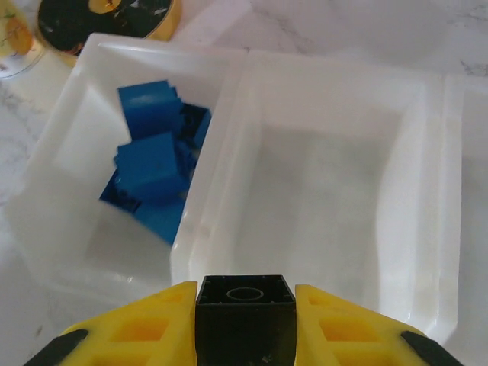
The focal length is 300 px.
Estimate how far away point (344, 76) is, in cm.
19.1
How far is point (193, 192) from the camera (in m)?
0.171
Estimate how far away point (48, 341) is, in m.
0.228
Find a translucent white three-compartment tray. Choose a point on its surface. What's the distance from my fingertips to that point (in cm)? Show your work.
Where the fingertips would meet: at (245, 301), depth ≈ 9.3 cm
Translucent white three-compartment tray: at (325, 184), depth ≈ 24.3 cm
Forward = object depth − fingertip depth = 24.3 − 9.3 = 15.0 cm
Right of the fingertips ≈ 6.6 cm
Down from the fingertips ≈ -3.7 cm
Total distance = √(forward² + right² + down²) = √(15.0² + 6.6² + (-3.7)²) = 16.8 cm
